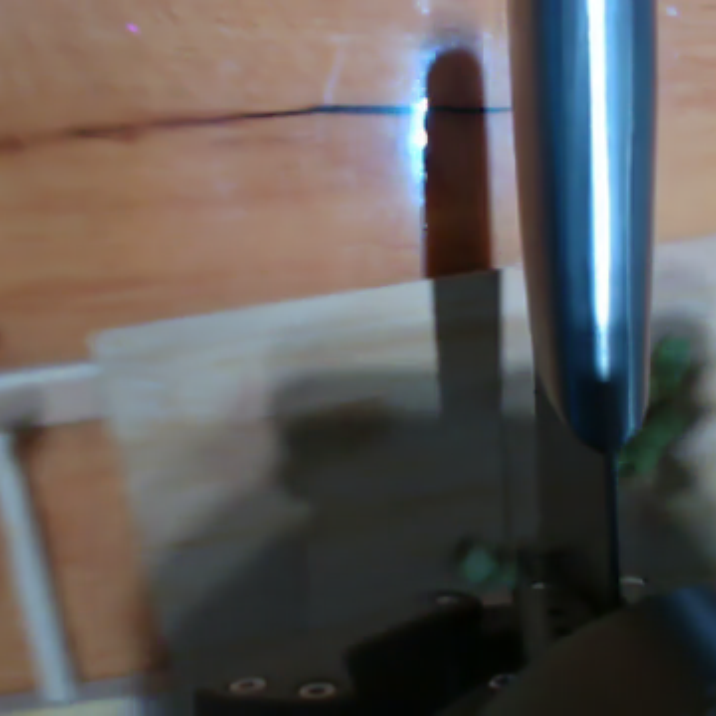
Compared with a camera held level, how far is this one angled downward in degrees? 82
